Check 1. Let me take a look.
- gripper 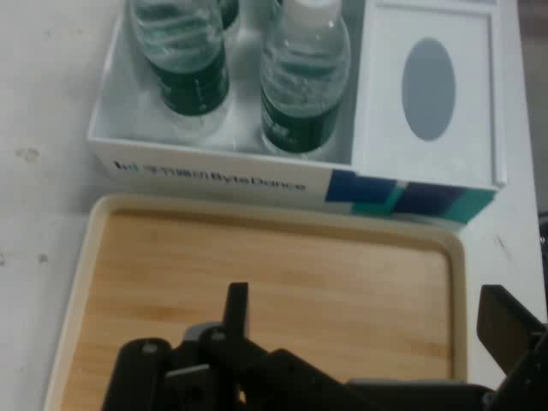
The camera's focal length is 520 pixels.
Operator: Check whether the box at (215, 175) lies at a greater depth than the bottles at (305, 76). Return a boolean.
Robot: True
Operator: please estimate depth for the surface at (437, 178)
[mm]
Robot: 371 mm
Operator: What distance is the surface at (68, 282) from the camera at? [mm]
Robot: 419 mm
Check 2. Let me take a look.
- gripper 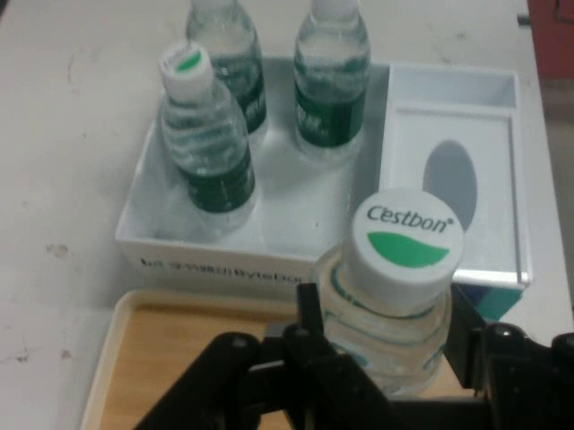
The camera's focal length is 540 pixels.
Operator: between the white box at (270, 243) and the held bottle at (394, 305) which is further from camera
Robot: The white box
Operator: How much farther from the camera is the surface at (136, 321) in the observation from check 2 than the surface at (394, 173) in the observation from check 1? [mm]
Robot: 78 mm
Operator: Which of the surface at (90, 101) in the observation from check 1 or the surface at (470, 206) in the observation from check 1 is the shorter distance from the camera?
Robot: The surface at (470, 206) in the observation from check 1
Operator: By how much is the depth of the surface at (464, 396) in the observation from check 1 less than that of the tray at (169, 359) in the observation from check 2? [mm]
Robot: 329 mm
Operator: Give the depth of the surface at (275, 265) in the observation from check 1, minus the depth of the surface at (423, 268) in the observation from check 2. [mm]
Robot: 282 mm
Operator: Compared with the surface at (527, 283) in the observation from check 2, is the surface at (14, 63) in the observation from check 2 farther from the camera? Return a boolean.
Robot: True
